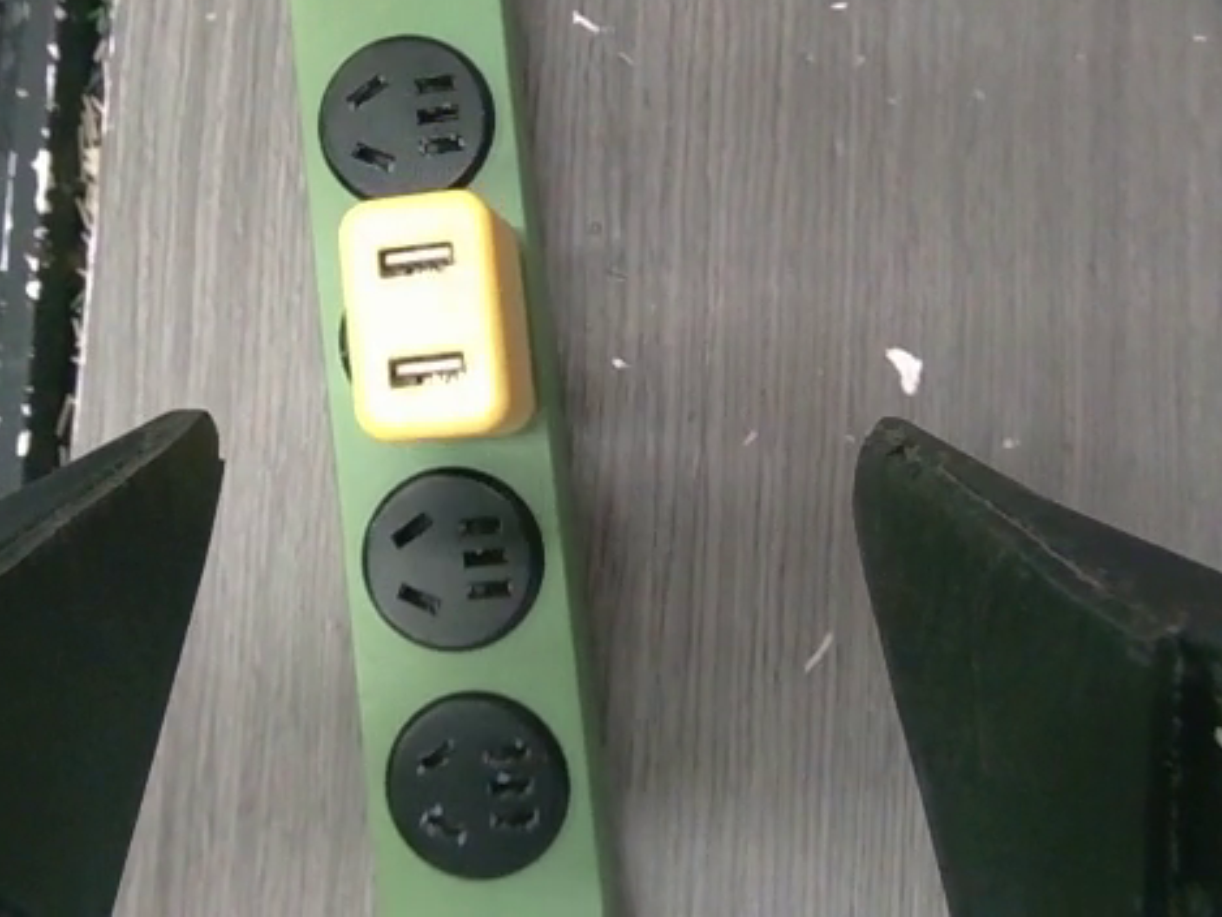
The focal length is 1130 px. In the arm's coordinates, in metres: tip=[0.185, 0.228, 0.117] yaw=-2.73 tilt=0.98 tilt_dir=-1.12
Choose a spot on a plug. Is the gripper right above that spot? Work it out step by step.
Plug: at (428, 246)
Going straight down, the gripper lands at: (556, 435)
Gap right in the image ≈ -0.018 m
Gap up in the image ≈ 0.031 m
Image right, in the arm's axes = (cos(yaw), sin(yaw)) = (cos(-2.73), sin(-2.73)) = (-0.916, -0.400)
Image up, in the arm's axes = (-sin(yaw), cos(yaw)) = (0.400, -0.916)
Move = gap right · image right + gap up · image up = -0.018 · (-0.916, -0.400) + 0.031 · (0.400, -0.916) = (0.029, -0.021) m
Goal = tip + move = (0.185, 0.228) + (0.029, -0.021) = (0.214, 0.207) m
Length of the move = √(0.029² + (-0.021)²) = 0.036 m
Lined up (within 0.02 m)? 0.036 ≥ 0.02, so no
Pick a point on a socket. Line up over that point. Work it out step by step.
Socket: at (475, 761)
Going straight down, the gripper lands at: (556, 435)
Gap right in the image ≈ -0.016 m
Gap up in the image ≈ -0.064 m
Image right, in the arm's axes = (cos(yaw), sin(yaw)) = (cos(-2.73), sin(-2.73)) = (-0.916, -0.400)
Image up, in the arm's axes = (-sin(yaw), cos(yaw)) = (0.400, -0.916)
Move = gap right · image right + gap up · image up = -0.016 · (-0.916, -0.400) + (-0.064) · (0.400, -0.916) = (-0.011, 0.065) m
Goal = tip + move = (0.185, 0.228) + (-0.011, 0.065) = (0.174, 0.293) m
Length of the move = √((-0.011)² + 0.065²) = 0.066 m
Lined up before the move (within 0.02 m)? 0.066 ≥ 0.02, so no
